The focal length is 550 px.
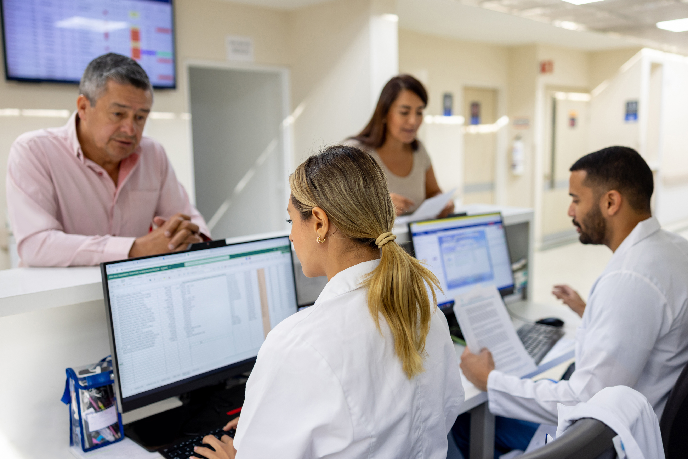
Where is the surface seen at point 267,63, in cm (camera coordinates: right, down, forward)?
(-67, -146, 486)

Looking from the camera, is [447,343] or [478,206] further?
[478,206]

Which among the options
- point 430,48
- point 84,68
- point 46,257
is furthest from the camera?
point 430,48

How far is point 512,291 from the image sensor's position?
2.34m

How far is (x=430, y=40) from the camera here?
6163 millimetres

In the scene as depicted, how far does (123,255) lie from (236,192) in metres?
4.19

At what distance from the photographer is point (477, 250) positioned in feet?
7.14

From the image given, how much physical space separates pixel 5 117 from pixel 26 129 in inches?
5.3

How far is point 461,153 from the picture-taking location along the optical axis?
664 centimetres

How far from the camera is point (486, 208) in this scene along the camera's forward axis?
263cm

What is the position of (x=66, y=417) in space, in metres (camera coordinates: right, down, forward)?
(-0.69, 0.47, 1.37)

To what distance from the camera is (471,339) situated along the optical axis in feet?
5.65

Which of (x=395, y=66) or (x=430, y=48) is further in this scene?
(x=430, y=48)

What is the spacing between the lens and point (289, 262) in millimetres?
1560

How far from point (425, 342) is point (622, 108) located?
785 cm

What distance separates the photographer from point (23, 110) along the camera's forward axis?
3631mm

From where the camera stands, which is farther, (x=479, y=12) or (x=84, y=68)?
(x=479, y=12)

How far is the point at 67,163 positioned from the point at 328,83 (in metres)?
3.28

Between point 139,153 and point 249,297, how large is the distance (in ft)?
2.41

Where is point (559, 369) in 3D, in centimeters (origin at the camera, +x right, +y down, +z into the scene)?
(138, 90, 351)

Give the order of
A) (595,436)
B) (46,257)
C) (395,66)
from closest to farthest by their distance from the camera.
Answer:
1. (595,436)
2. (46,257)
3. (395,66)

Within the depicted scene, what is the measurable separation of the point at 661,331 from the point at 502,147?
20.3 ft

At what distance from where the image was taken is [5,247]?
3602mm
